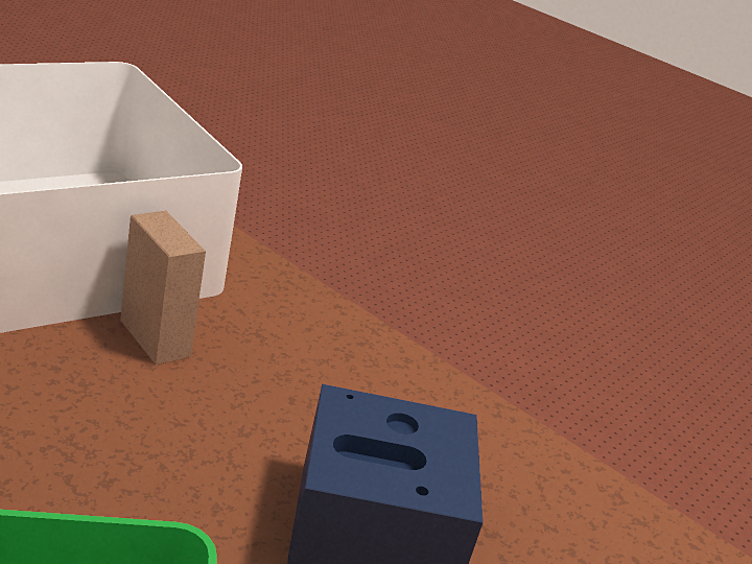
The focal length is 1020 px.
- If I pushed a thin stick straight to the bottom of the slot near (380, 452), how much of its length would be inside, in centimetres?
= 1.2
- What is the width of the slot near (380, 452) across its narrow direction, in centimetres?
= 1.9
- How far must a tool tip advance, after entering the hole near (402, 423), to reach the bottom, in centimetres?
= 0.6
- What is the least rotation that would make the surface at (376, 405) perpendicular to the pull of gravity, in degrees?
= 0
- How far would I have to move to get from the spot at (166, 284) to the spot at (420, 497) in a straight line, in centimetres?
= 22.0
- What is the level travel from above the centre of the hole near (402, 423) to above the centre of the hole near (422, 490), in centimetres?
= 5.3
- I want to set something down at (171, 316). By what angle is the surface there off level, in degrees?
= 90
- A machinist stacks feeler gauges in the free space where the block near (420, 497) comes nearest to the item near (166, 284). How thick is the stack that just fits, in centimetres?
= 12.1
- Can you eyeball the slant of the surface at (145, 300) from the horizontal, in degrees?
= 90
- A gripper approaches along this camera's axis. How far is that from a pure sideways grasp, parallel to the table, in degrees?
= 30
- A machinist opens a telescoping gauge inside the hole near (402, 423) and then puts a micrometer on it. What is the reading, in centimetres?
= 1.8
